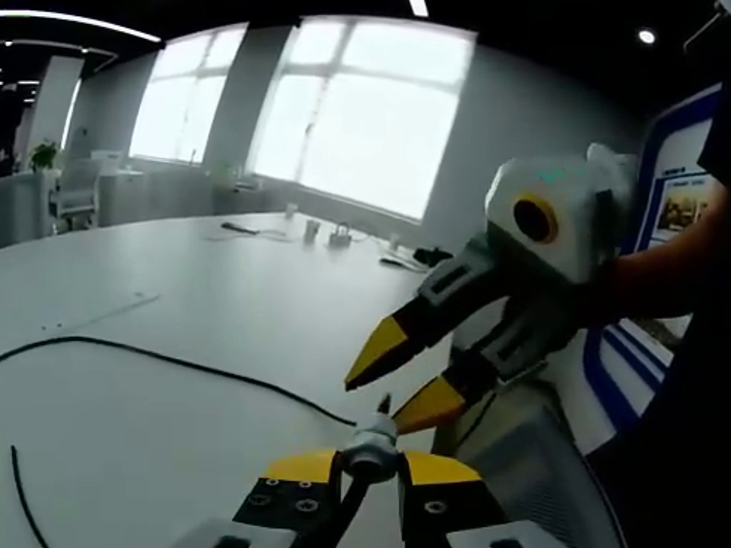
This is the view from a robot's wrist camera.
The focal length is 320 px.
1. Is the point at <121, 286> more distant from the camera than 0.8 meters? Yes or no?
no
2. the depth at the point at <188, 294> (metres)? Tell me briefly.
Looks like 0.6 meters.
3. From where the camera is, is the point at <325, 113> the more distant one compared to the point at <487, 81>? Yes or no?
yes
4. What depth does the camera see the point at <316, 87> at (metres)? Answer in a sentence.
It's 2.6 meters away.
